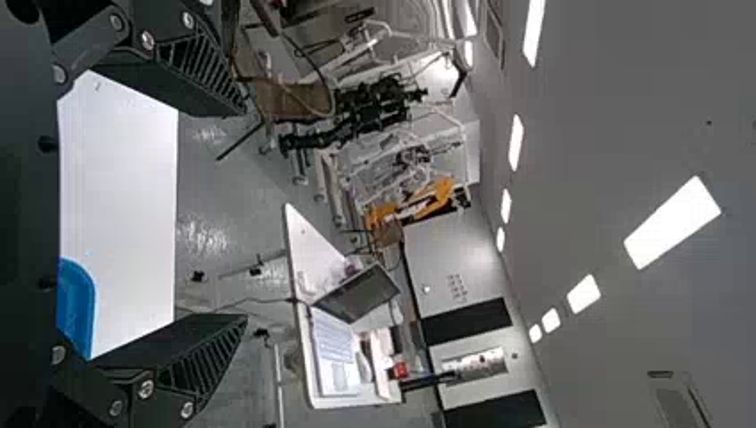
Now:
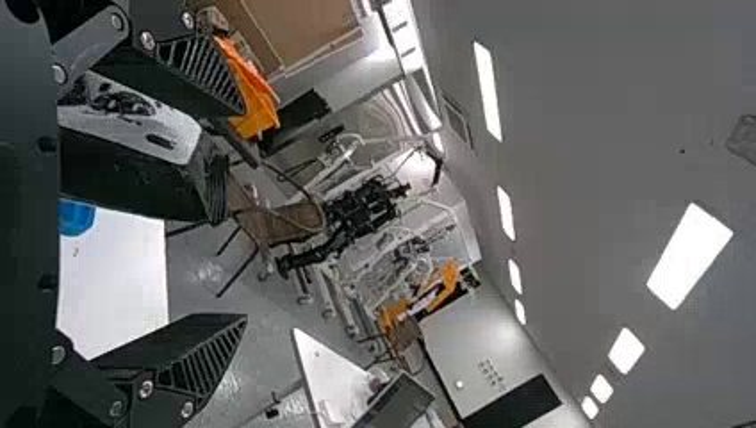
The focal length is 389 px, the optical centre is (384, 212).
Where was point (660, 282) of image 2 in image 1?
[636, 243]
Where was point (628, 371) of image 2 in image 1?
[579, 312]
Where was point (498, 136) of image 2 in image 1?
[531, 61]
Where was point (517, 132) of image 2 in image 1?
[552, 63]
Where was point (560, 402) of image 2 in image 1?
[511, 323]
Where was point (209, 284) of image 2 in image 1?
[211, 145]
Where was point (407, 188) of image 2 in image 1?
[424, 93]
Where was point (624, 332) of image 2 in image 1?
[588, 278]
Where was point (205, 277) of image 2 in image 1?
[208, 138]
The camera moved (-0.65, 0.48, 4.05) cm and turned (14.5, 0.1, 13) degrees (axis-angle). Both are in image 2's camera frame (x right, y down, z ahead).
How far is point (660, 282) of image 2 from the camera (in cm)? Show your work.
Same point in image 1: (636, 243)
Lens distortion: small
Corrected for the turn = (636, 243) rotated by (-14.5, -0.1, -13) degrees = (656, 284)
Shift in x = 656 − 660 = -4 px, too small to triangulate
Depth ≈ 301.7 cm
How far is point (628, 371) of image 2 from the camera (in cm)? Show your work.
Same point in image 1: (579, 312)
Lens distortion: small
Corrected for the turn = (579, 312) rotated by (-14.5, -0.1, -13) degrees = (626, 372)
Shift in x = 626 − 628 = -2 px, too small to triangulate
Depth ≈ 476.2 cm
